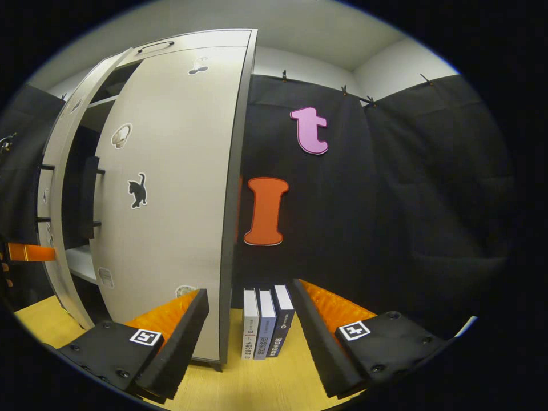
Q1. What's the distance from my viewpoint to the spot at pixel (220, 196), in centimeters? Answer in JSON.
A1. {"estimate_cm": 23.4}

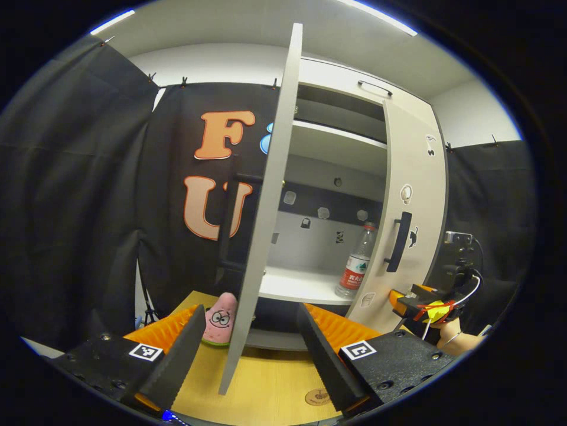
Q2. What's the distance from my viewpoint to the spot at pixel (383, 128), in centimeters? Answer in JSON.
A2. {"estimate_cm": 54.8}

